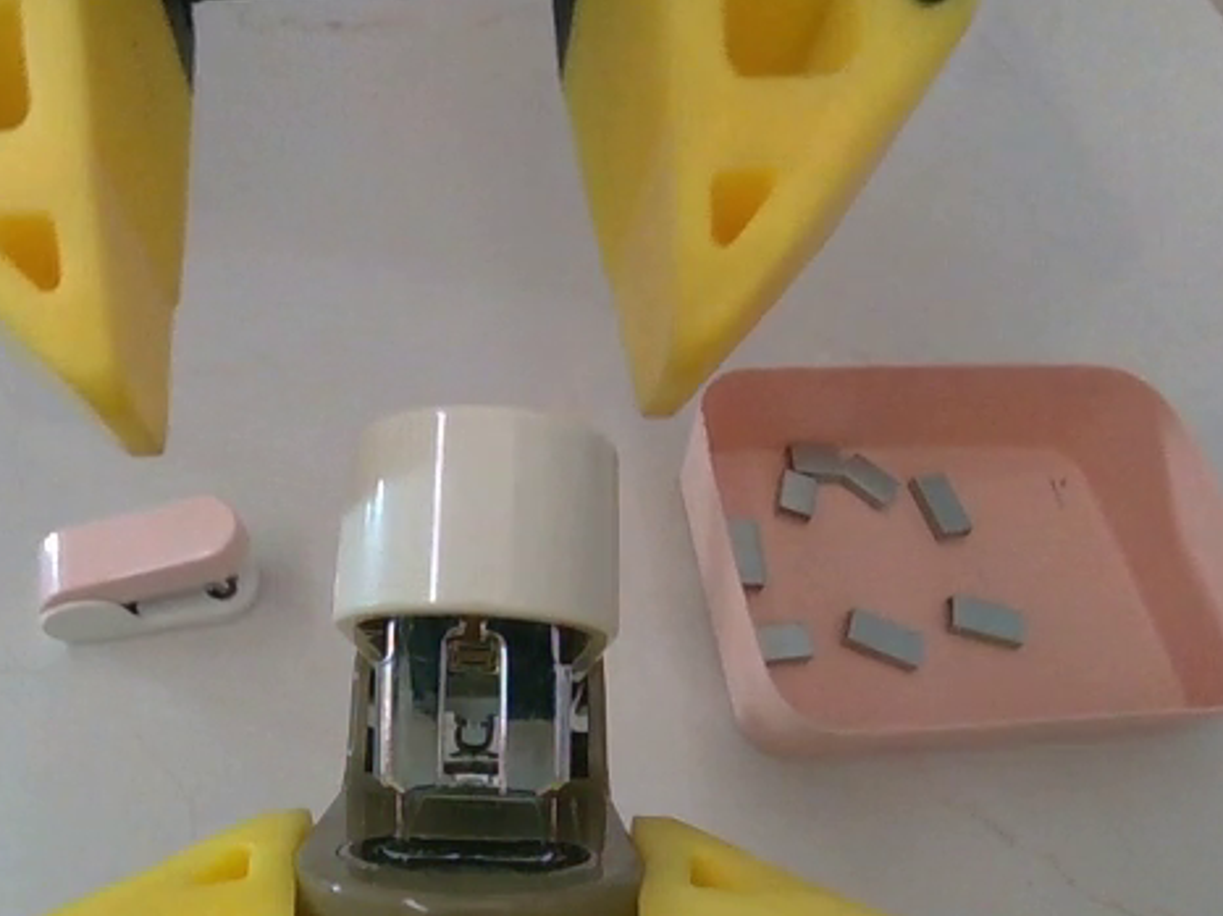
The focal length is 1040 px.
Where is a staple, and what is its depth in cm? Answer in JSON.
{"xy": [872, 633], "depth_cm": 35.0}
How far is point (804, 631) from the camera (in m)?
0.350
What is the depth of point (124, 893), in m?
0.075
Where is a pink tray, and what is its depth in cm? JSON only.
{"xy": [1111, 536], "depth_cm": 38.7}
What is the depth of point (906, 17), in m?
0.080
